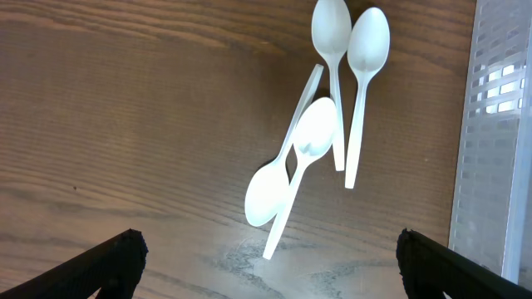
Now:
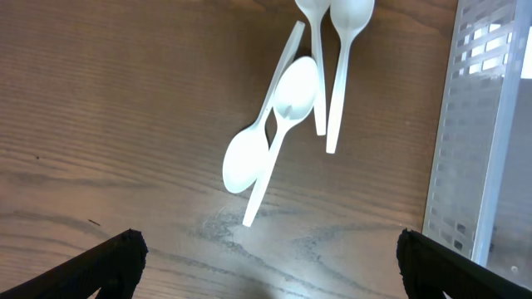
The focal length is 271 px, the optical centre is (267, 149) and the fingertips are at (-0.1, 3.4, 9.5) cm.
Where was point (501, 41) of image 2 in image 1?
[515, 85]
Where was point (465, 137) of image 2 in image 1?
[485, 177]
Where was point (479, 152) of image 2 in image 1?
[500, 192]
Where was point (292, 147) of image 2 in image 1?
[312, 182]
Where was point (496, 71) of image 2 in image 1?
[512, 114]
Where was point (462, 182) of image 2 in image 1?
[484, 222]
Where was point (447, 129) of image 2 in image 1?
[466, 166]
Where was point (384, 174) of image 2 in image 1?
[404, 210]
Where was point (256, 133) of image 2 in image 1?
[277, 168]
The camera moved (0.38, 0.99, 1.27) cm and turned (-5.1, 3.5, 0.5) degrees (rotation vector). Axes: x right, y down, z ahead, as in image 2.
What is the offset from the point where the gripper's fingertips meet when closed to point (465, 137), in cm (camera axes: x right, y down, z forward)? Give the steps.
In image 1: (485, 177)
Lens distortion: small, but the parallax is too slight for a reliable depth
Depth ≈ 20.2 cm
Right of the camera ≈ 15.0 cm
Down from the camera ≈ -0.9 cm
From the fingertips = (right, down, depth) - fingertips = (15.0, -0.9, 20.2) - (-0.1, 3.4, 9.5) = (15.1, -4.3, 10.7) cm
If I closed now, would that point be between the fingertips? no
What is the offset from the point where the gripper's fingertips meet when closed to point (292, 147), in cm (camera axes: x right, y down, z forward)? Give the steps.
In image 1: (312, 182)
Lens distortion: small
Corrected for the turn = (312, 182) rotated by (5.1, -3.5, -0.5) degrees = (295, 157)
Shift in y = 157 - 147 = 10 px
Pixels from centre = 157 - 149 = 8 px
Depth = (focal length * move down - pixels from centre * move ahead) / shift = (271 * 0.99 - 8 * 1.27) / 10 = (268.29 - 10.16) / 10 = 258.13 / 10 = 25.8 cm
Right of the camera = (x - centre x) * depth / focal length = (292 - 267) * 25.8 / 271 = 2.4 cm
Down from the camera = (y - centre y) * depth / focal length = (147 - 149) * 25.8 / 271 = -0.2 cm
From the fingertips = (right, down, depth) - fingertips = (2.4, -0.2, 25.8) - (-0.1, 3.4, 9.5) = (2.5, -3.6, 16.3) cm
If I closed now, would that point be between the fingertips? no
